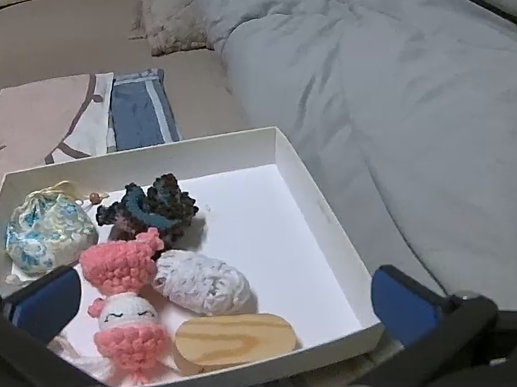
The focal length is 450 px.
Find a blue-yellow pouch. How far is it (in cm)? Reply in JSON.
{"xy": [48, 238], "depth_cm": 40.3}
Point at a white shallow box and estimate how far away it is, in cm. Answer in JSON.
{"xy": [317, 198], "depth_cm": 42.0}
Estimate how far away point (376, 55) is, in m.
0.467
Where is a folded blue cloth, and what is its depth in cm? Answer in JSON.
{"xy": [139, 108], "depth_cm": 63.1}
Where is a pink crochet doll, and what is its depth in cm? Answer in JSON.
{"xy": [127, 298], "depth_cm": 32.4}
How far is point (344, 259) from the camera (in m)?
0.372
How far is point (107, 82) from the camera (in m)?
0.701
